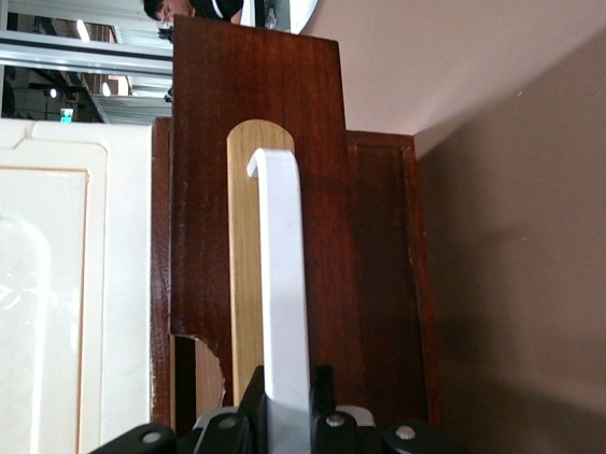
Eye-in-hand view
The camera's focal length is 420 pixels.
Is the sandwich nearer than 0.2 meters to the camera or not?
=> not in frame
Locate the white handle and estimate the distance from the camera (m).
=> (284, 294), 0.14 meters
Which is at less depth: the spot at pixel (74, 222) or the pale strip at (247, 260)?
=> the pale strip at (247, 260)
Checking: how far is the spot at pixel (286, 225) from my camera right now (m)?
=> 0.15 meters
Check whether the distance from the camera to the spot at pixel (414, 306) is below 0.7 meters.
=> yes
